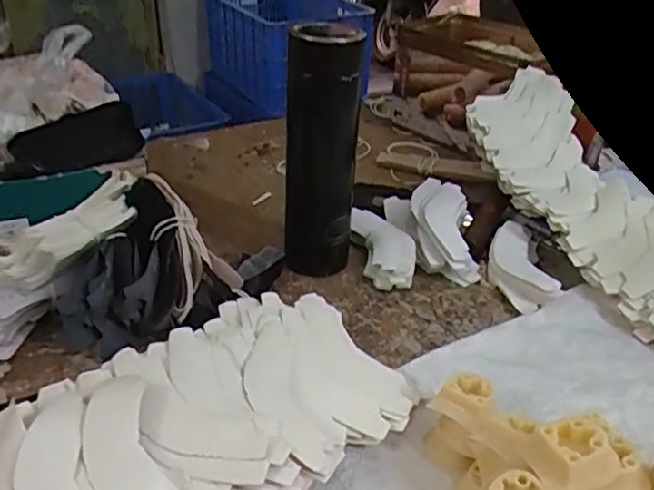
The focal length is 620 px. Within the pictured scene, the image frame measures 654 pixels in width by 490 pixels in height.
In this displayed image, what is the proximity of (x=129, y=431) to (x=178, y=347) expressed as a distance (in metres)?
0.072

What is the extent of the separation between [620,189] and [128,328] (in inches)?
19.71

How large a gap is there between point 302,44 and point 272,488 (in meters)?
0.349

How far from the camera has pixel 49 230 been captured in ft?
1.607

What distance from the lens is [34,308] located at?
1.659 ft

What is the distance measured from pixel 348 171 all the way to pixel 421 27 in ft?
1.645

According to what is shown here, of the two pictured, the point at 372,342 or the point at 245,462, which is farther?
the point at 372,342

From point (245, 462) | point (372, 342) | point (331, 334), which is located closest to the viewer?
point (245, 462)

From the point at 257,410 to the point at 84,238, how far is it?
9.09 inches

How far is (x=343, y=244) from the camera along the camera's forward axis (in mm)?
606

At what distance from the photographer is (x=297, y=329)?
0.453 m

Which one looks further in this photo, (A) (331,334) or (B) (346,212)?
(B) (346,212)

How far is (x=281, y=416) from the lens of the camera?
1.266 feet

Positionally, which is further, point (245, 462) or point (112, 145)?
point (112, 145)

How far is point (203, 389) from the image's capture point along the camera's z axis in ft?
1.245

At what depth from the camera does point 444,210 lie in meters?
0.647

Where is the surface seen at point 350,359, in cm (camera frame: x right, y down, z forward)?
(1.7, 8.3, 44.5)

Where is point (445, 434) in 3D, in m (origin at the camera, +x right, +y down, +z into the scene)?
(0.080, 0.127, 0.414)

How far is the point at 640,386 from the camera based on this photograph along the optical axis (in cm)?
48.9

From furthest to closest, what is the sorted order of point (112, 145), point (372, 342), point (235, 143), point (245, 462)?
1. point (235, 143)
2. point (112, 145)
3. point (372, 342)
4. point (245, 462)

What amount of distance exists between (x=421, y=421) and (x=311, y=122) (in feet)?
0.913

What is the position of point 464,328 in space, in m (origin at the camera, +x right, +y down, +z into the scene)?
(0.122, 0.074, 0.546)

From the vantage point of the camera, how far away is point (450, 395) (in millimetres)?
414
